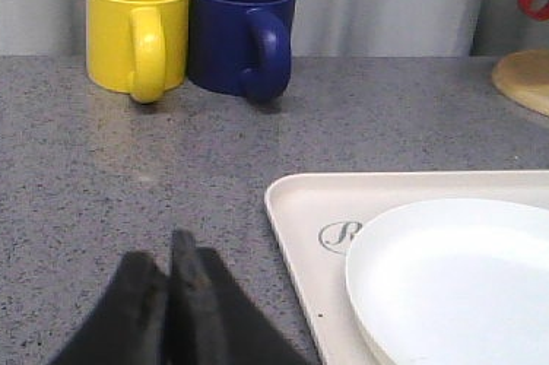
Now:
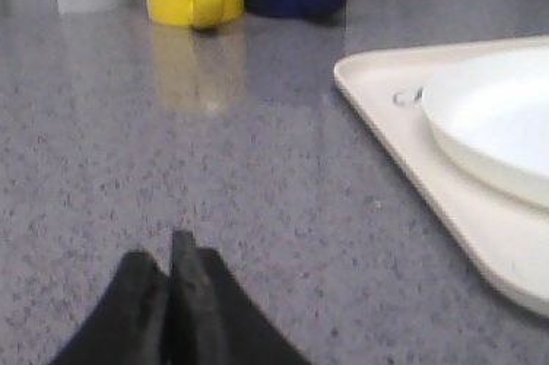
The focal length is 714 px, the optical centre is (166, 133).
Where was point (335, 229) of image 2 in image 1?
out of view
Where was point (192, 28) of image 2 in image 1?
[130, 98]
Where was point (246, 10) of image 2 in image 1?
[186, 78]
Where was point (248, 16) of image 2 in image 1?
[189, 86]
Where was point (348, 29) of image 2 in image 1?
[283, 118]
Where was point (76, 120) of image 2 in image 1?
[4, 232]
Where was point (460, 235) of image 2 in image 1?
out of view
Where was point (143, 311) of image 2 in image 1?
on the gripper
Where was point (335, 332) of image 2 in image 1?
out of view
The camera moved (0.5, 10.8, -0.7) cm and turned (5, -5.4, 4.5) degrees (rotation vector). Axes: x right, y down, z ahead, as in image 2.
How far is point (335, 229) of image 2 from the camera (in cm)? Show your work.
Match in image 1: out of view, so can't triangulate
Estimated depth ≈ 29.3 cm
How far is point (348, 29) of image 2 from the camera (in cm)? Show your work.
Match in image 1: (283, 118)
Lens distortion: small
Corrected for the turn = (283, 118) rotated by (-5, 5.4, -4.5) degrees = (354, 169)
Shift in y = 169 - 29 = 140 px
Pixels from centre = 169 - 133 = 36 px
Depth = (focal length · move down - pixels from centre · move ahead) / shift = (714 · 10.8 - 36 · (-0.7)) / 140 = (7711.2 - (-25.2)) / 140 = 7736.4 / 140 = 55.3 cm
